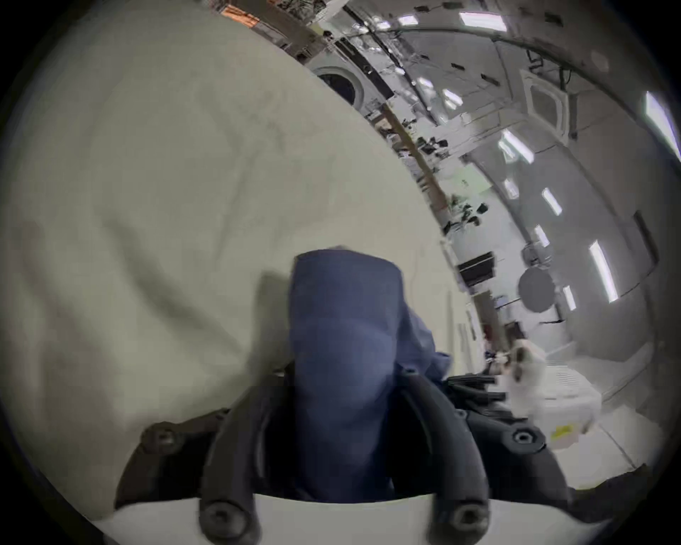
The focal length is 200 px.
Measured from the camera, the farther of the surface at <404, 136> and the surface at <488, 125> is the surface at <488, 125>.
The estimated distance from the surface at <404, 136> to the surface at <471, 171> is 452 centimetres.
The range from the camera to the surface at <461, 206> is 377 centimetres.
